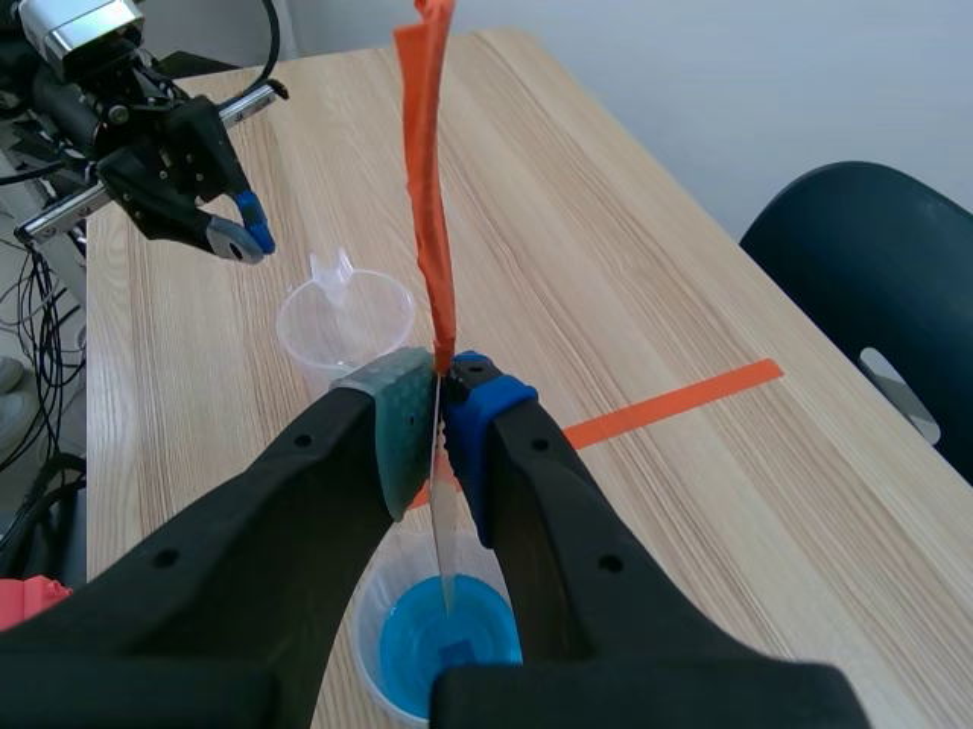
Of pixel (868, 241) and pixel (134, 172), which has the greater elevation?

pixel (134, 172)

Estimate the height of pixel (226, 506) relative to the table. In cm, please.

33.0

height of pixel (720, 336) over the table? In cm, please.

0.0

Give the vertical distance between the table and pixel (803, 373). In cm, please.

0.0

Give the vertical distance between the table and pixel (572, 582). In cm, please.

33.5

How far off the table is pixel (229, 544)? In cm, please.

33.4

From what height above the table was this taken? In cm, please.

40.0

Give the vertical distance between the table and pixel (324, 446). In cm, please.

32.3

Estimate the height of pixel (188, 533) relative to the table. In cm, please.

33.3

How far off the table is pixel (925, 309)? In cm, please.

3.3

